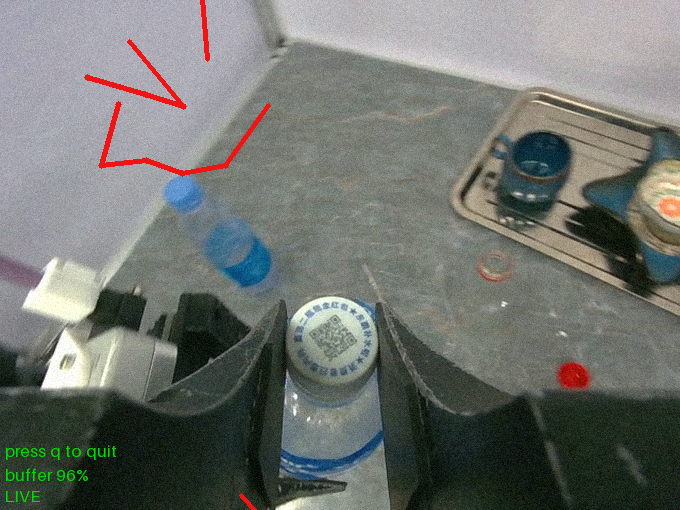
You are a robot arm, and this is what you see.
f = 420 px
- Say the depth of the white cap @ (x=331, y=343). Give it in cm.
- Approximately 13 cm.
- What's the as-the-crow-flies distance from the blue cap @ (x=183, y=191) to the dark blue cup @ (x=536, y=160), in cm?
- About 44 cm apart.
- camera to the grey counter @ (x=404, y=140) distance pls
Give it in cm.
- It's roughly 65 cm from the lens.
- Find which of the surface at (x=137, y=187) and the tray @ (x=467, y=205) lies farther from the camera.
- The farther one is the surface at (x=137, y=187).
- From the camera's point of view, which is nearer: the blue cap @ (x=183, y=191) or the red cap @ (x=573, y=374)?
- I'd say the blue cap.
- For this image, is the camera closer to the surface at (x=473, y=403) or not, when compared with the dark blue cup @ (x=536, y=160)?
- yes
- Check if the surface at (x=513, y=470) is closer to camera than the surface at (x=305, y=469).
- yes
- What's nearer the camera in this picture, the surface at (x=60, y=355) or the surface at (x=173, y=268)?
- Pretty sure it's the surface at (x=60, y=355).
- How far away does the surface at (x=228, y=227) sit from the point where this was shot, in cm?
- The depth is 45 cm.
